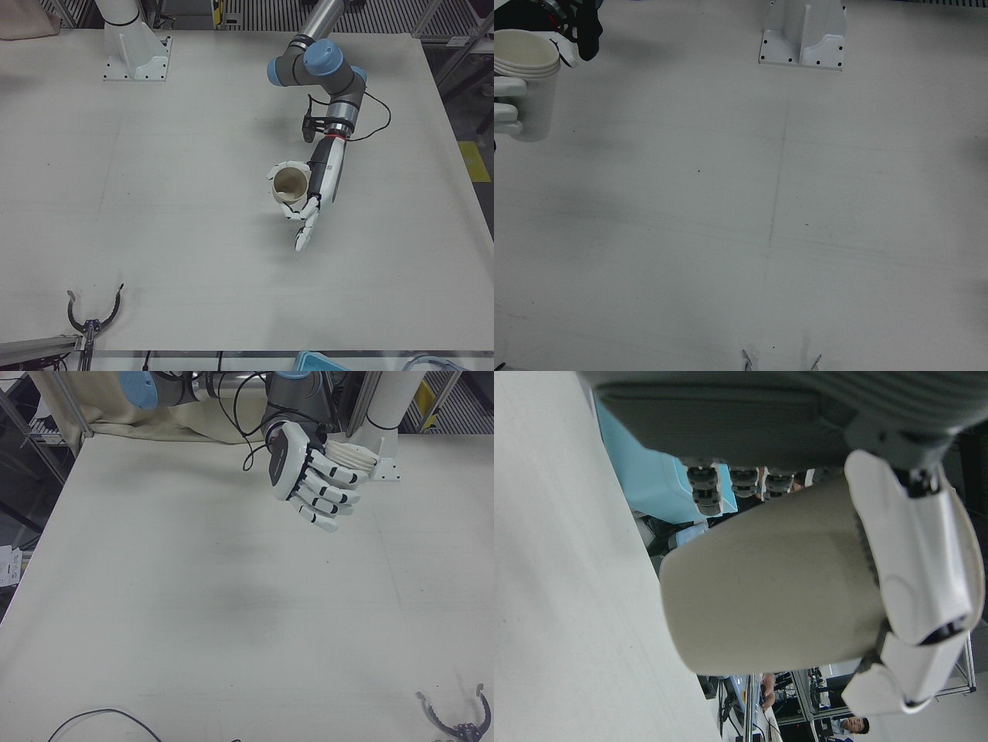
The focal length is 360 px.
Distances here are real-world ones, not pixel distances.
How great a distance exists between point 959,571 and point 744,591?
0.198ft

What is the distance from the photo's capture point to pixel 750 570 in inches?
4.51

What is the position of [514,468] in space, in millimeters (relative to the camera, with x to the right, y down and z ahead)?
(-205, -78, 320)

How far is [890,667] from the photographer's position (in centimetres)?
9.4

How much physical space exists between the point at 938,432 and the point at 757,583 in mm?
66

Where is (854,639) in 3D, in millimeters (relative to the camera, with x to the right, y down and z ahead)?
(34, 25, 107)

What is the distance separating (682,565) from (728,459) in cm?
4.9

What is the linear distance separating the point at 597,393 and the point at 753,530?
6.1 cm

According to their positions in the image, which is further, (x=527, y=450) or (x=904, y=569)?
(x=527, y=450)

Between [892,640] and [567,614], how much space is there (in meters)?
0.325

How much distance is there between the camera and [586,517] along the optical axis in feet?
1.340

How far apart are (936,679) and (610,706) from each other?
0.355m

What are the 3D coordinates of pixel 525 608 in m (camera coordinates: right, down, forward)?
(-0.180, 0.044, 0.295)

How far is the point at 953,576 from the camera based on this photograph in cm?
7.6

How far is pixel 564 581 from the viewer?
347 mm

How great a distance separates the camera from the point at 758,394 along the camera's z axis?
0.072 meters

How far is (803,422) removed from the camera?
0.078 meters

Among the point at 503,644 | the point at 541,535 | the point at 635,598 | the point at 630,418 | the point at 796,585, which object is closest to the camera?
the point at 630,418

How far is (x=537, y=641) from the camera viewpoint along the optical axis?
0.978ft

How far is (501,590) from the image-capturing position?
27.7 centimetres

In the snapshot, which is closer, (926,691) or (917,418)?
(917,418)

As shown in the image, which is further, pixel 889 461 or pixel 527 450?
pixel 527 450

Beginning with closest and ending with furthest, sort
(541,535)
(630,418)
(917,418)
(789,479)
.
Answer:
(917,418) < (630,418) < (789,479) < (541,535)
